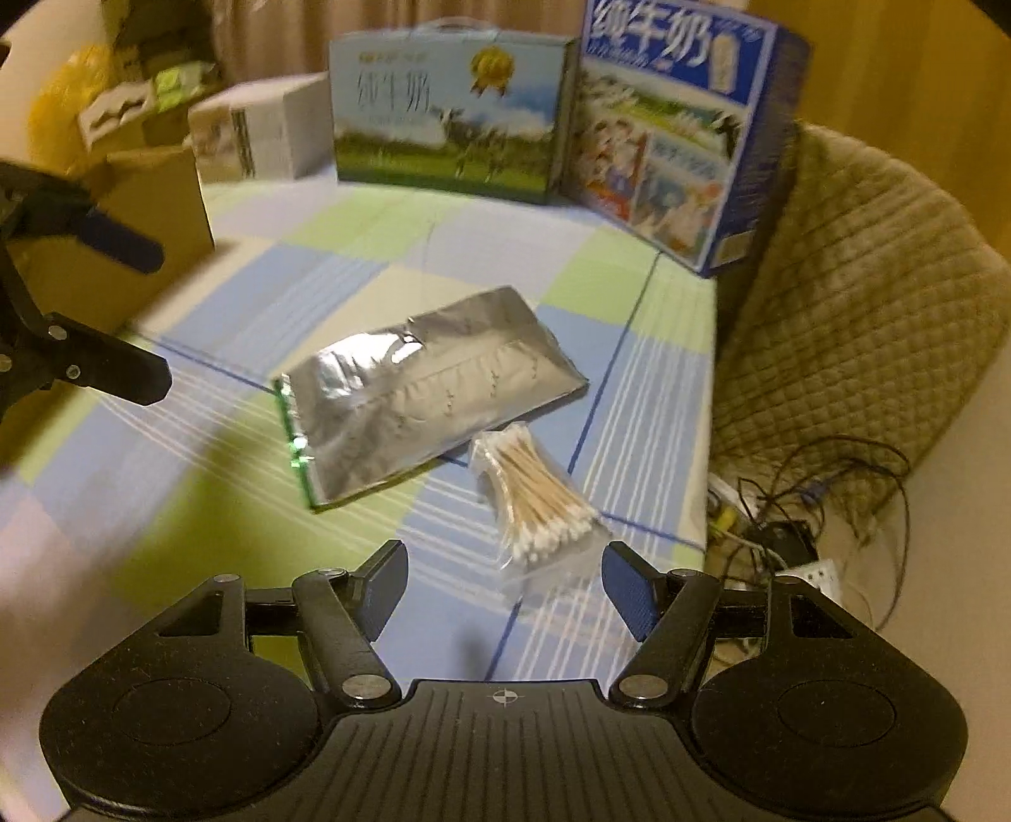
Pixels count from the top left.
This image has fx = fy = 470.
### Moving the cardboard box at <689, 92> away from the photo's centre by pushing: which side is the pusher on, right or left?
Left

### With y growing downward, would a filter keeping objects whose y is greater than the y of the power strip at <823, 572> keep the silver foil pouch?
No

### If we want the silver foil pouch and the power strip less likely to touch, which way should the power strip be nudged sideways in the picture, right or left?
Right

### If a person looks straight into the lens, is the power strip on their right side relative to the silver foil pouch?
No

